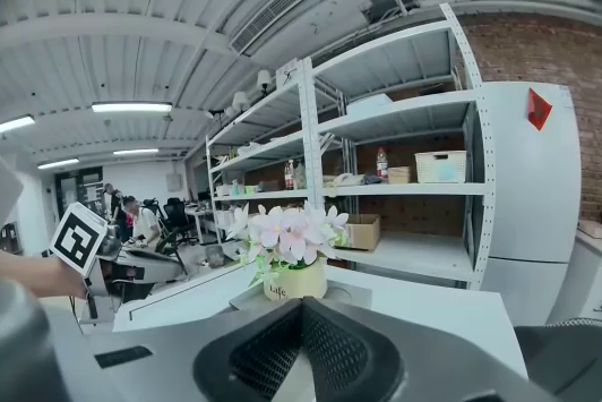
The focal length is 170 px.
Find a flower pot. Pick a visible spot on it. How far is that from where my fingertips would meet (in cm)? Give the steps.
Where the fingertips would meet: at (291, 295), depth ≈ 10.7 cm
Flower pot: at (290, 284), depth ≈ 28.2 cm
Forward = object depth - fingertip depth = 28.2 - 10.7 = 17.5 cm
Right of the fingertips ≈ -1.3 cm
Down from the fingertips ≈ 6.7 cm
Total distance = √(forward² + right² + down²) = √(17.5² + (-1.3)² + 6.7²) = 18.8 cm
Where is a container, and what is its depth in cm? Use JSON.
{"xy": [445, 165], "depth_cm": 64.2}
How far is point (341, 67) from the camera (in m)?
0.92
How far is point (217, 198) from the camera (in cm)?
230.7
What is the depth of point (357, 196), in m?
1.56
